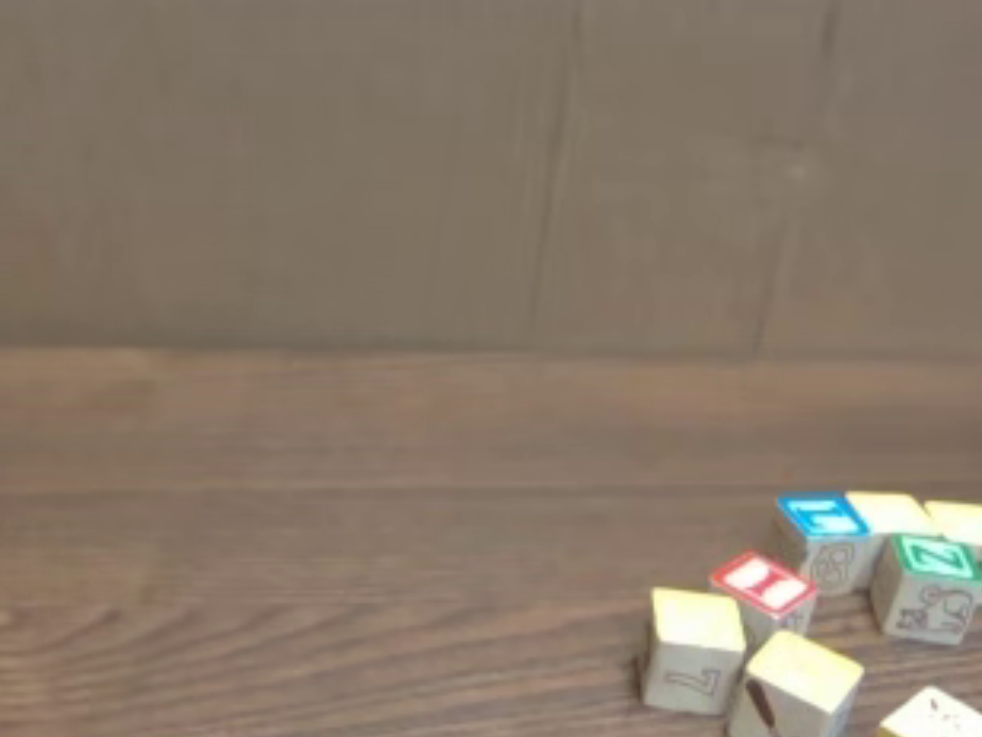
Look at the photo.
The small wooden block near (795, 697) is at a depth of 32.6 centimetres.
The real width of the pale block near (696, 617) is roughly 3.1 centimetres.
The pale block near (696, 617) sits 35.8 centimetres from the camera.
